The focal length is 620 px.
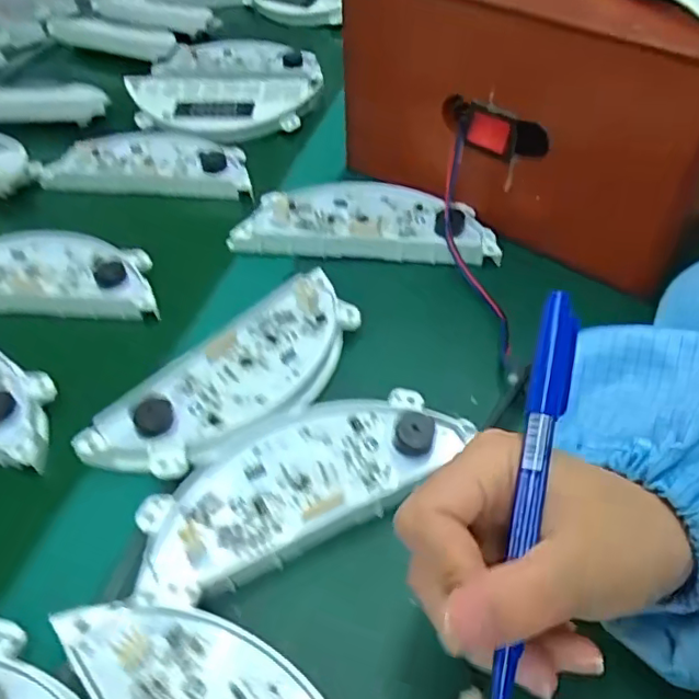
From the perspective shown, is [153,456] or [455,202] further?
[455,202]

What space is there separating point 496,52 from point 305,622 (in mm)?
327

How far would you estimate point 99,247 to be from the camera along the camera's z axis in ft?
1.484

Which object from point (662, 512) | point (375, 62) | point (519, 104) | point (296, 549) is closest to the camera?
point (662, 512)

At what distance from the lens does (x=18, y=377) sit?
37.2 cm

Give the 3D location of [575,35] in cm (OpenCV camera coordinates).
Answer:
(12.2, -16.9, 33.6)

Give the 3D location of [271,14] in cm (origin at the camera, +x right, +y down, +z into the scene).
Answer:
(-10.1, -43.0, 80.2)

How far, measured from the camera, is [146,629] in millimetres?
250

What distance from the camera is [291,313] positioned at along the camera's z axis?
15.14 inches

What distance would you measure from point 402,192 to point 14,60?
565mm

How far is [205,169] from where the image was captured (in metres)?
0.522

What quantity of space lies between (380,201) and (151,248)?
0.667 ft

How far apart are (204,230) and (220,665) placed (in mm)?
364

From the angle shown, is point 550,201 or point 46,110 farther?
point 46,110

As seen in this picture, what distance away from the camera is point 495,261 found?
0.433 meters

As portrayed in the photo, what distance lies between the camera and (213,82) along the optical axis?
596mm

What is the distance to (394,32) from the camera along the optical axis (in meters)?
0.409

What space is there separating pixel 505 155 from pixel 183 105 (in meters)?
0.330

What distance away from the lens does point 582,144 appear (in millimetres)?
372

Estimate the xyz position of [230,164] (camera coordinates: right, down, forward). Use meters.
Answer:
(-0.100, -0.156, 0.527)

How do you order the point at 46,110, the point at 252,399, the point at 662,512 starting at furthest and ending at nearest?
the point at 46,110
the point at 252,399
the point at 662,512

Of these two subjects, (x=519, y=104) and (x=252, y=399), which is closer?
(x=252, y=399)

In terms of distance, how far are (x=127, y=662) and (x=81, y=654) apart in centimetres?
1.9
